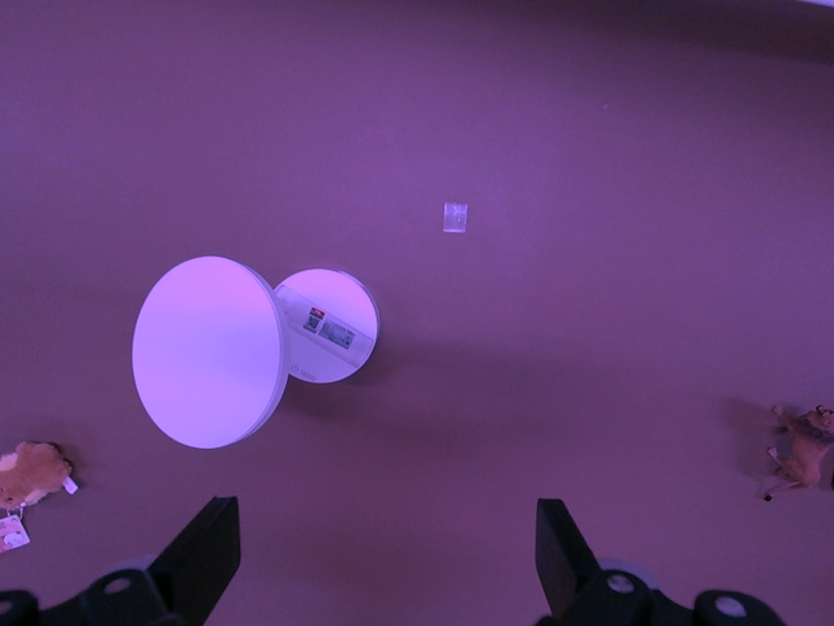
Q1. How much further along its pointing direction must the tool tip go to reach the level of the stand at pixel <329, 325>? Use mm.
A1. 359

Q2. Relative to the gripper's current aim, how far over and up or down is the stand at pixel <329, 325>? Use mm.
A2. 85 to the left, 24 up

